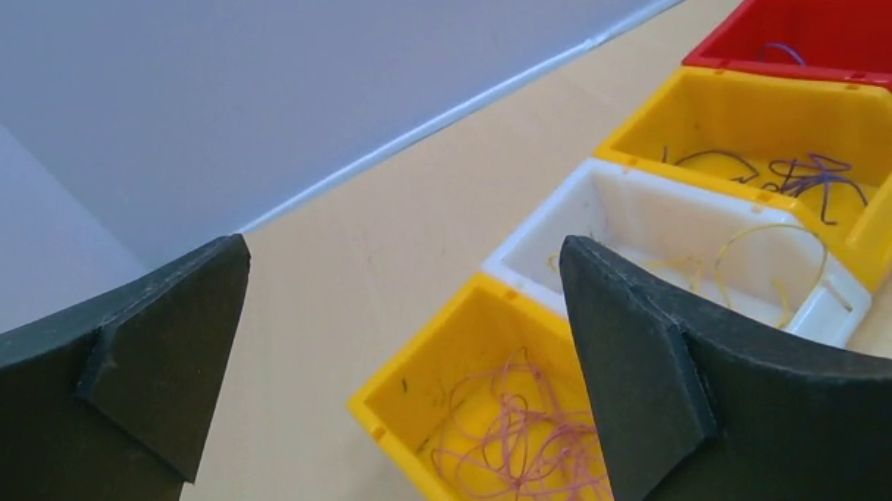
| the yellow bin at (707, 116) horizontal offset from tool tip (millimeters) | right by 232 |
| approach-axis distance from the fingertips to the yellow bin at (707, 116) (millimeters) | 247 |
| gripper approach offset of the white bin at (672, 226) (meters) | 0.136 |
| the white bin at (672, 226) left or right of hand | right |
